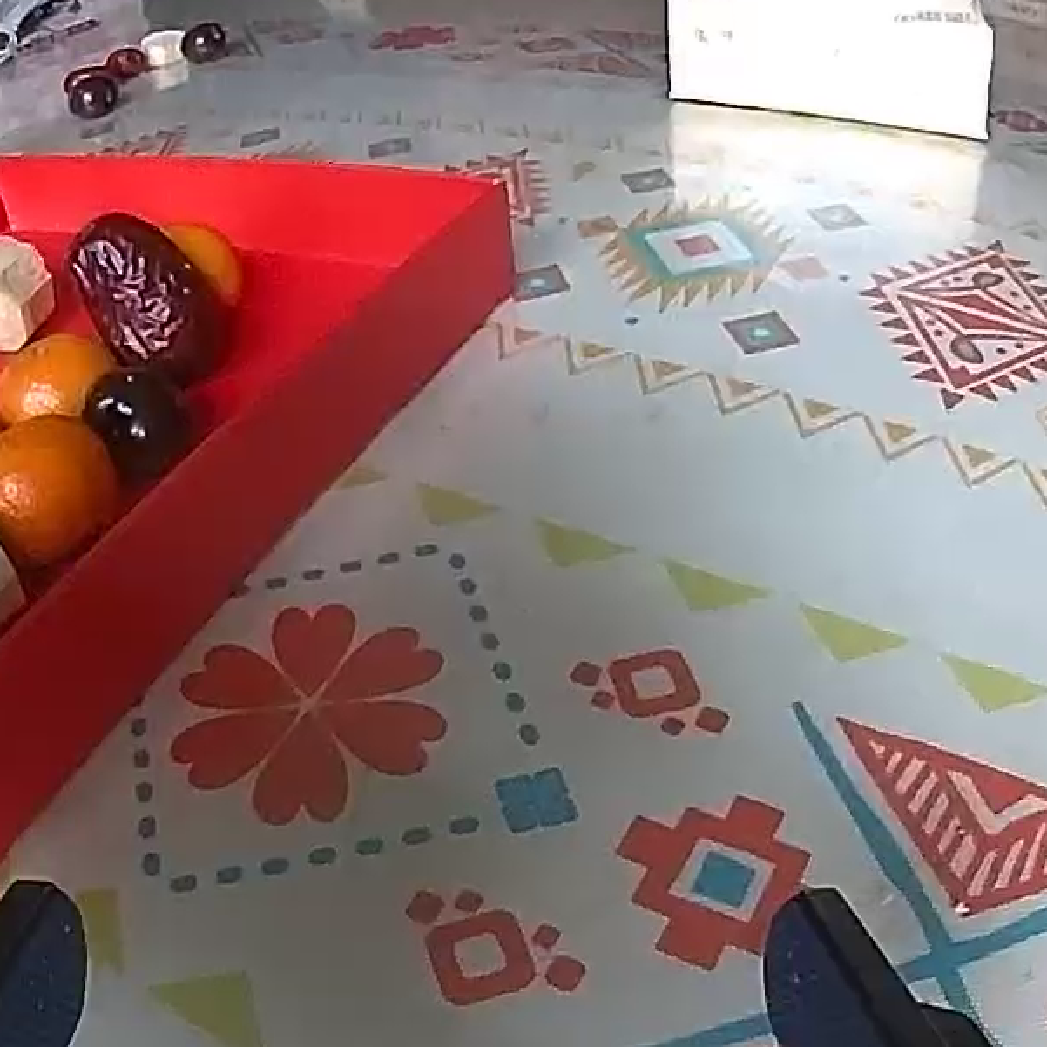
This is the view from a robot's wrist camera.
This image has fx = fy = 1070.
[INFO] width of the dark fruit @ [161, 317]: 1.2 inches
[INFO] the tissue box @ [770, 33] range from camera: 14.7 inches
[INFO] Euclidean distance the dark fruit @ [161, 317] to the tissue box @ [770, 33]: 11.2 inches
